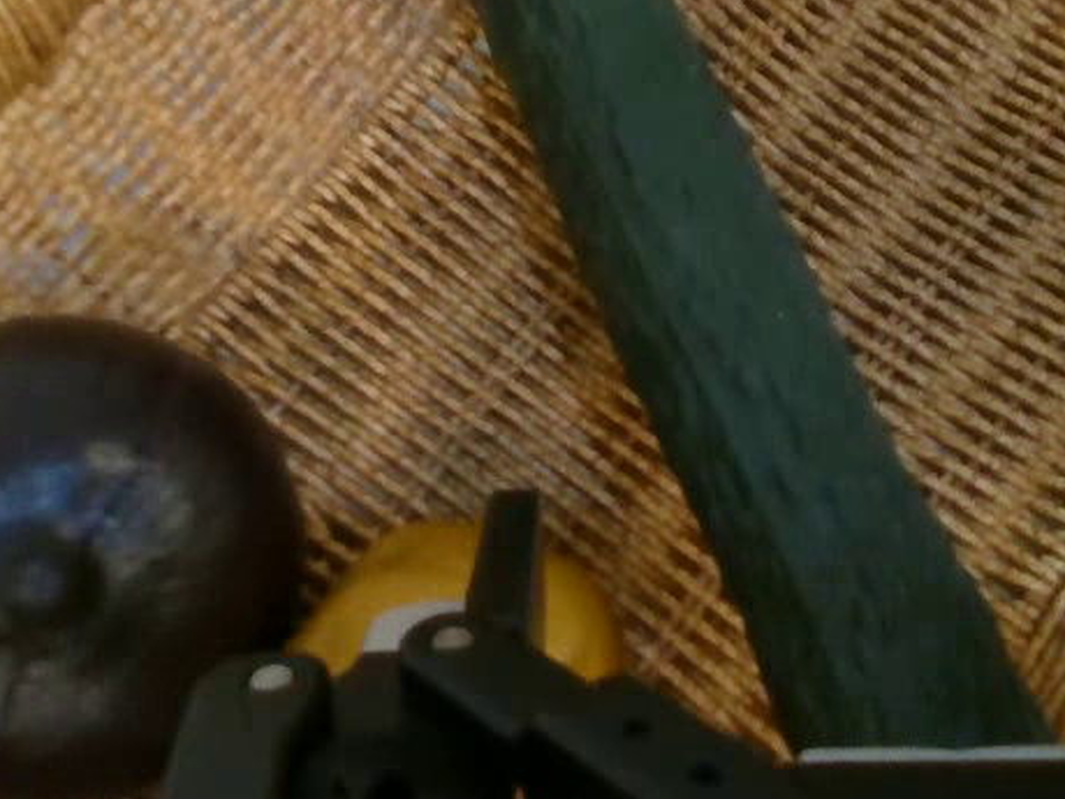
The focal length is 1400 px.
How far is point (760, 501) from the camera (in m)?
0.224
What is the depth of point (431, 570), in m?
0.234
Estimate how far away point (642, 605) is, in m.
0.275
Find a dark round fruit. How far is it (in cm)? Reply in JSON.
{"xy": [72, 529], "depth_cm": 22.0}
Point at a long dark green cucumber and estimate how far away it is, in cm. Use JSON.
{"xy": [876, 640], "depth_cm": 21.1}
